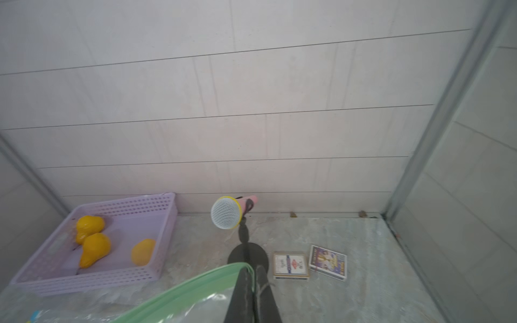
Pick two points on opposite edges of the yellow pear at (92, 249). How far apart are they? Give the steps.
Real size ≈ 7.1 cm
Edge pixels: (85, 239), (98, 259)
Apparent size = √((98 − 85)² + (259 − 239)²) = 24 px
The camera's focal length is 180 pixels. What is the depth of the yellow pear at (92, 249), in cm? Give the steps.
Distance from the camera = focal length × real size / apparent size = 180 × 7.1 / 24 = 53.2 cm
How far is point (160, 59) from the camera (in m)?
0.410
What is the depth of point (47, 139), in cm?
54.1
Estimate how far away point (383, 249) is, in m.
0.501
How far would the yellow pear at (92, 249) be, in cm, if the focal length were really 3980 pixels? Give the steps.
Distance from the camera = focal length × real size / apparent size = 3980 × 7.1 / 24 = 1177.4 cm
